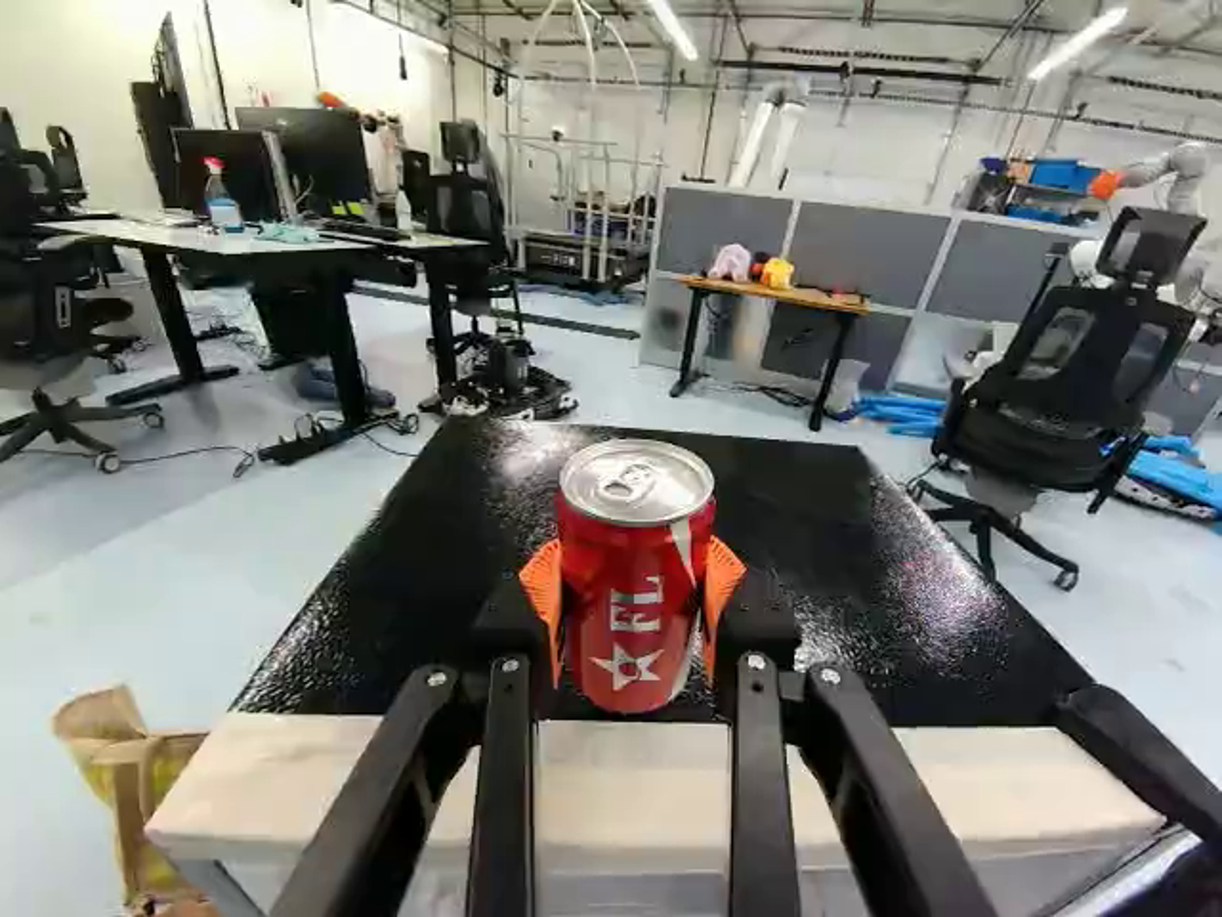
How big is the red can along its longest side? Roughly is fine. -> 0.1 metres
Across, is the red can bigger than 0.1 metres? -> no
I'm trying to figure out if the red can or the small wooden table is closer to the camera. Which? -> the red can
